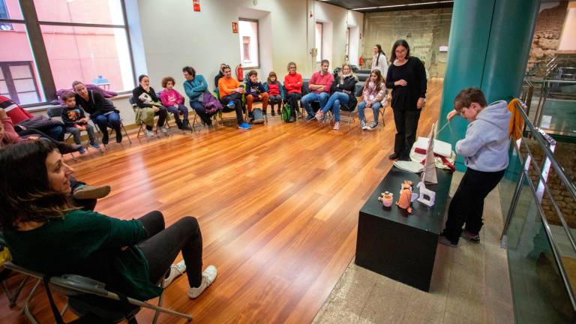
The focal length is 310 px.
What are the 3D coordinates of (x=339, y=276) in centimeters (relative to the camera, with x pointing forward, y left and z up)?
(217, -36, -81)

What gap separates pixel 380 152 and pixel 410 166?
1.96m

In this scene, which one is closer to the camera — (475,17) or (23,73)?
(475,17)

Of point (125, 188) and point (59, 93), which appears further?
point (59, 93)

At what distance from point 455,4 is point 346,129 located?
9.45ft

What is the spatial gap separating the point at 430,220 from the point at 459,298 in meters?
0.52

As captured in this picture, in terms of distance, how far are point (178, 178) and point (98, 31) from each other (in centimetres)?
402

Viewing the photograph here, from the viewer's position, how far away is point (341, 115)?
23.5 feet

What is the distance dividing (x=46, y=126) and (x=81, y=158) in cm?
64

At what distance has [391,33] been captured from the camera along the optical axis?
632 inches

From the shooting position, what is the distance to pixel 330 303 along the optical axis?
195 cm

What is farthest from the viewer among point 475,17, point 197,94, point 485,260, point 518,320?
point 197,94

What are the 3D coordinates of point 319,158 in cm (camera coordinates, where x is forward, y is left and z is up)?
(451, -47, 5)

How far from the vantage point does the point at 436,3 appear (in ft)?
44.2

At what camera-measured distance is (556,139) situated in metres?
5.88

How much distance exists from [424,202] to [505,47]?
7.56ft

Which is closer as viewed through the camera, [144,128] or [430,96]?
[144,128]

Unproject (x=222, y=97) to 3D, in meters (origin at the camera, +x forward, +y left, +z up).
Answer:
(6.38, 1.37, 1.33)

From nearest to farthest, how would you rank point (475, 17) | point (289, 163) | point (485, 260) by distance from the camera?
1. point (485, 260)
2. point (475, 17)
3. point (289, 163)

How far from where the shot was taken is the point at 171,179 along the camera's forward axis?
3.88 metres

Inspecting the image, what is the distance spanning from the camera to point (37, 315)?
193 cm

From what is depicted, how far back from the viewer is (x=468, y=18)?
3379 mm

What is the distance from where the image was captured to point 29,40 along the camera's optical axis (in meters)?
4.95
